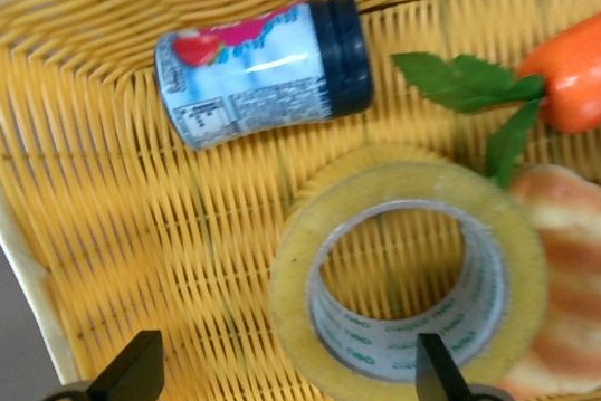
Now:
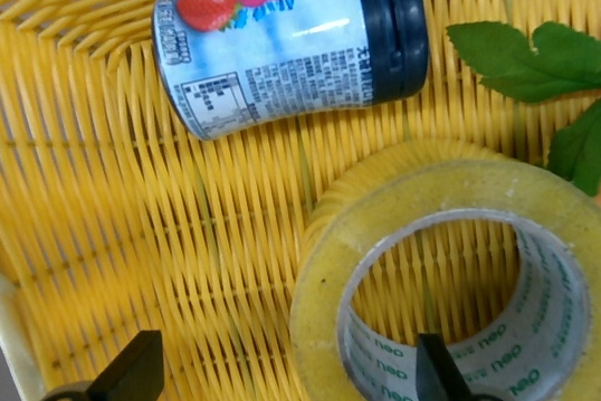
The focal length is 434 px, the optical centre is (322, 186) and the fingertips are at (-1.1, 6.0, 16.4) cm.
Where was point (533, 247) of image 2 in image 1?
[470, 231]
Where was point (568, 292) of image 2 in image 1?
[492, 265]
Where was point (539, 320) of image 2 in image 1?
[476, 291]
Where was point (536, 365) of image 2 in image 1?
[473, 328]
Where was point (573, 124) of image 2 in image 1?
[500, 129]
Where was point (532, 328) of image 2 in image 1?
[472, 299]
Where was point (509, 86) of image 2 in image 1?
[446, 100]
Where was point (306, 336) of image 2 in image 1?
[282, 305]
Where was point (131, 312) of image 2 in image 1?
[139, 295]
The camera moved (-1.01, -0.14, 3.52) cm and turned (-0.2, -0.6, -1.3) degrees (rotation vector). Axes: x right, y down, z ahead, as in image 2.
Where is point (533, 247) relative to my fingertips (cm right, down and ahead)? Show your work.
Same point in image 1: (470, 231)
Lens distortion: small
With the camera's turn undone = (470, 231) rotated by (0.2, 0.6, 1.3) degrees = (474, 233)
Parallax in x = 474 - 533 = -59 px
Pixels from centre = 474 - 322 = 152 px
Depth = (focal length * move right - pixels from centre * move ahead) / parallax = (434 * (-1.01) - 152 * 3.52) / (-59) = (-438.34 - 535.04) / (-59) = -973.38 / (-59) = 16.5 cm
Right of the camera = (x - centre x) * depth / focal length = (533 - 322) * 16.5 / 434 = 8.0 cm
Down from the camera = (y - centre y) * depth / focal length = (247 - 186) * 16.5 / 434 = 2.3 cm
From the fingertips = (right, down, depth) - fingertips = (8.0, 2.3, 16.5) - (-1.1, 6.0, 16.4) = (9.1, -3.7, 0.1) cm
Is that point where the fingertips would close? no
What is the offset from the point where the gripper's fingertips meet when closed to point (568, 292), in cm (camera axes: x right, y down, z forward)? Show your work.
Same point in image 1: (492, 265)
Lens distortion: small
With the camera's turn undone = (492, 265) rotated by (0.2, 0.6, 1.3) degrees = (495, 268)
Parallax in x = 495 - 568 = -73 px
Pixels from centre = 495 - 322 = 173 px
Depth = (focal length * move right - pixels from centre * move ahead) / parallax = (434 * (-1.01) - 173 * 3.52) / (-73) = (-438.34 - 608.96) / (-73) = -1047.3 / (-73) = 14.3 cm
Right of the camera ≈ 8.2 cm
Down from the camera ≈ 3.6 cm
From the fingertips = (right, down, depth) - fingertips = (8.2, 3.6, 14.3) - (-1.1, 6.0, 16.4) = (9.3, -2.4, -2.1) cm
Is that point where the fingertips would close? no
